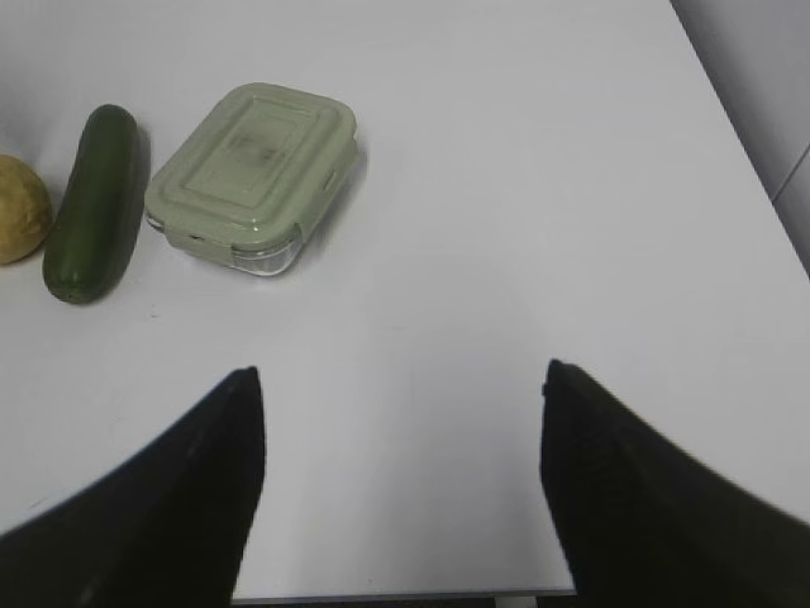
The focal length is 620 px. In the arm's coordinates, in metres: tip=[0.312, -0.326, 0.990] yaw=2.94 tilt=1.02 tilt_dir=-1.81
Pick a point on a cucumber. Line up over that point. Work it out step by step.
Cucumber: at (91, 240)
Spot straight below the gripper: (359, 592)
Offset right in the image ≈ -0.180 m
Offset up in the image ≈ 0.205 m
Image right, in the arm's axes = (cos(yaw), sin(yaw)) = (cos(2.94), sin(2.94)) = (-0.980, 0.200)
Image up, in the arm's axes = (-sin(yaw), cos(yaw)) = (-0.200, -0.980)
Move = offset right × image right + offset up × image up = -0.180 × (-0.980, 0.200) + 0.205 × (-0.200, -0.980) = (0.135, -0.237) m
Target = tip + move = (0.312, -0.326) + (0.135, -0.237) = (0.447, -0.563) m
Distance to move = √(0.135² + (-0.237)²) = 0.273 m
Already lined up (within 0.02 m)? 0.273 ≥ 0.02, so no
